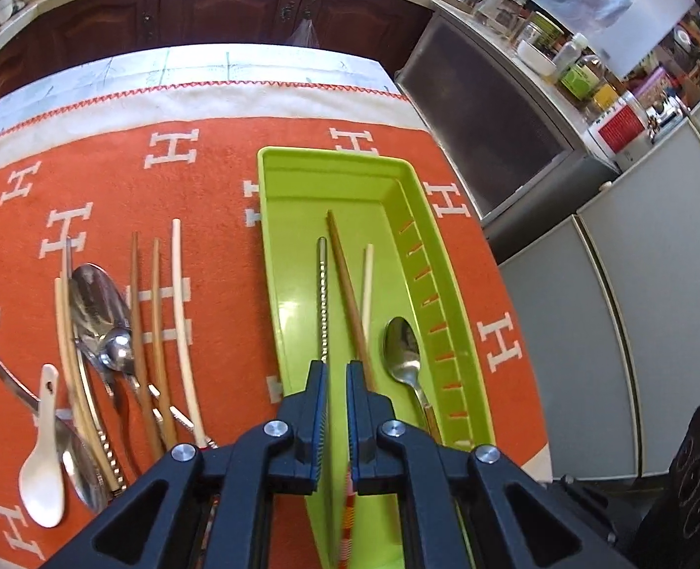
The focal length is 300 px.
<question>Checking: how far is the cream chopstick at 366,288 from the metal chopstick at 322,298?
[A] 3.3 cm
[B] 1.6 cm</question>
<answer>A</answer>
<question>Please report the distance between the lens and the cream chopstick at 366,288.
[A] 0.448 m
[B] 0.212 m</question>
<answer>B</answer>
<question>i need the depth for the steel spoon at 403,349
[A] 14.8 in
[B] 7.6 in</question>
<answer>B</answer>
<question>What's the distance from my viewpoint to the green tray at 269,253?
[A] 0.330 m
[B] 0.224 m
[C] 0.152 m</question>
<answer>C</answer>
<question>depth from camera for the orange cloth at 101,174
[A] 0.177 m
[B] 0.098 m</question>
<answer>A</answer>
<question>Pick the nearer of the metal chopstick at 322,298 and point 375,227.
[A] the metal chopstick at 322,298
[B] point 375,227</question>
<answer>A</answer>
